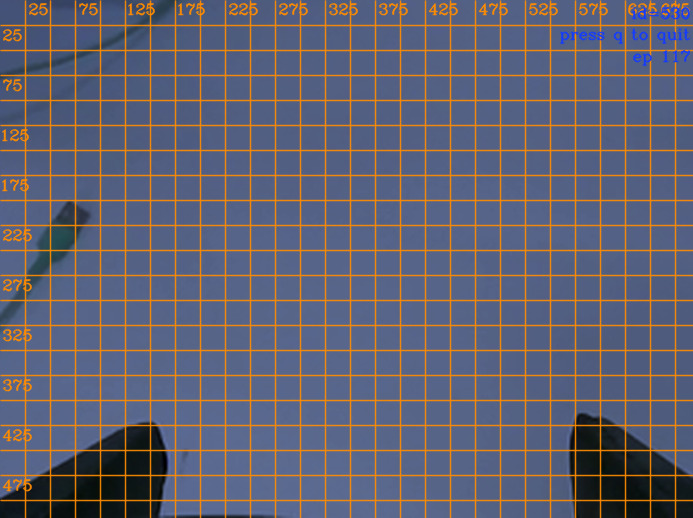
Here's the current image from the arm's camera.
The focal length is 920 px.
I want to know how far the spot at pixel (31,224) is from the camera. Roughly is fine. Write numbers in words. forty-nine centimetres
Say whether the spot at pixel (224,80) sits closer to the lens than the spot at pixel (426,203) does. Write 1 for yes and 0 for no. 0
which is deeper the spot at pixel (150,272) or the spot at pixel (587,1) the spot at pixel (150,272)
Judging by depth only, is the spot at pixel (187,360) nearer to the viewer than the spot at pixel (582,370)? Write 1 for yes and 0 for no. 0
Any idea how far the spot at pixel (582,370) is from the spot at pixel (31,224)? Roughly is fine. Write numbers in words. thirty-one centimetres
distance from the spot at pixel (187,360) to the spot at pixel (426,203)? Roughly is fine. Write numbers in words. twelve centimetres
